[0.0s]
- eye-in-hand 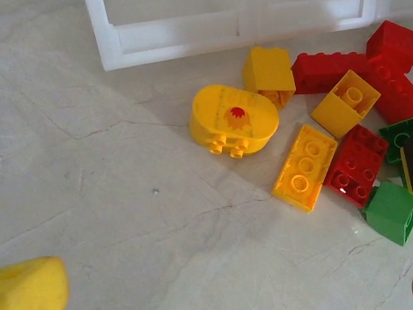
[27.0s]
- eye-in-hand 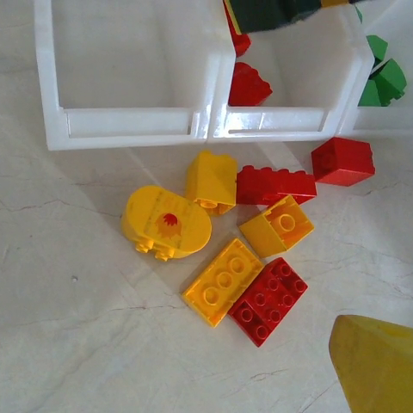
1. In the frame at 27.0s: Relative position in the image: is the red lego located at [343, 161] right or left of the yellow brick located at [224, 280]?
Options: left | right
right
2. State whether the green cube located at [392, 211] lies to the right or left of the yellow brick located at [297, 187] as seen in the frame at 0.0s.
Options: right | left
right
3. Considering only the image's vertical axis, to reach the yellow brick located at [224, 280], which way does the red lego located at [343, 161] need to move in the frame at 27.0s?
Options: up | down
down
